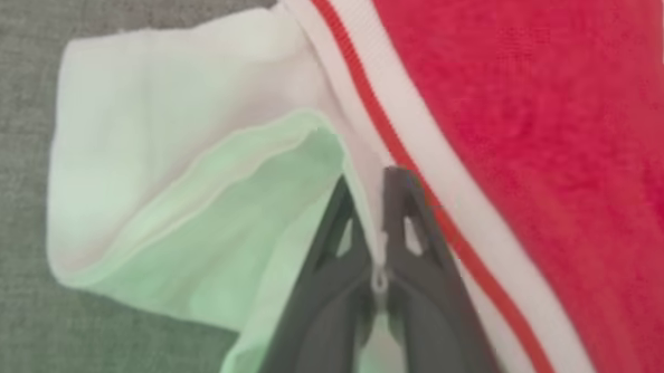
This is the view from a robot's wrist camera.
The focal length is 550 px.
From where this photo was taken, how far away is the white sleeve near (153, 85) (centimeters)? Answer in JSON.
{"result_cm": 10}
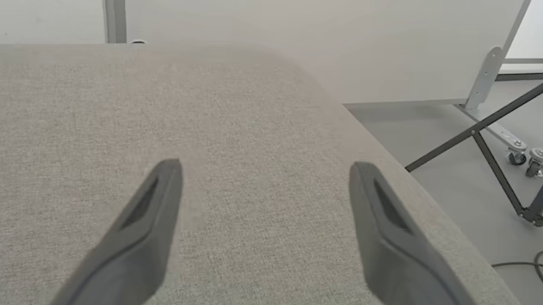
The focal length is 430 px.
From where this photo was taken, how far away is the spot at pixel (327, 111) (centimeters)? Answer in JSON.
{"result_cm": 45}
